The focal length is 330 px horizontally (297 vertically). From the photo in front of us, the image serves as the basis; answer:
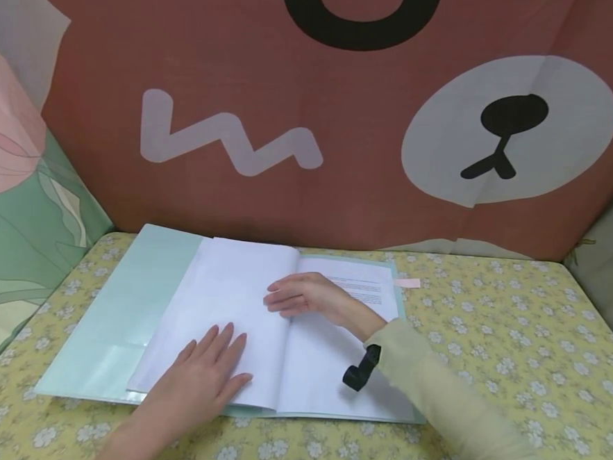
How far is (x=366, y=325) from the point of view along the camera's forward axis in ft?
1.41

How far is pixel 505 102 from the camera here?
46.7 cm

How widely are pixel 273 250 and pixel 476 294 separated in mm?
410

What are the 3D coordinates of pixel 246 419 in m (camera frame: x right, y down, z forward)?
(-0.080, 0.282, 0.454)

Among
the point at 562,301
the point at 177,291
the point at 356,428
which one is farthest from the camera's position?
the point at 562,301

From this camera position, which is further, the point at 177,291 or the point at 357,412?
the point at 177,291

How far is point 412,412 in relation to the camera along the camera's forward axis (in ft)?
1.47

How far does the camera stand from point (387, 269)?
663 millimetres

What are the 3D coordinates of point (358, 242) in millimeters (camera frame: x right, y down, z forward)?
(110, 29, 681)

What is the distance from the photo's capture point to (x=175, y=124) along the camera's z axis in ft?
1.66

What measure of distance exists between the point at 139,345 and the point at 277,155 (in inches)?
14.38

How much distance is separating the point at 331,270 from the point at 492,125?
15.33 inches

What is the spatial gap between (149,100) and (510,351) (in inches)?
28.26

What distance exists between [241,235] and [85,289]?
0.961ft

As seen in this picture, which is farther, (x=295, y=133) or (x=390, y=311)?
(x=390, y=311)

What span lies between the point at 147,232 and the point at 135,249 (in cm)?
4.1

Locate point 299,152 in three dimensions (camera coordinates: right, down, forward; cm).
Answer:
(-1.0, -13.7, 52.4)

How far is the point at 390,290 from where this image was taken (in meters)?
0.62

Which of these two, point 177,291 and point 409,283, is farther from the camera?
point 409,283

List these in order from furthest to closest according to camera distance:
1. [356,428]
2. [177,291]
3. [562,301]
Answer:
[562,301] > [177,291] > [356,428]

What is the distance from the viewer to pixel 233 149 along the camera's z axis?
1.728ft

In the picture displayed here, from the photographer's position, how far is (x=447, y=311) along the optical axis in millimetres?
593

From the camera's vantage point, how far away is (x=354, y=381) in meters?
0.42
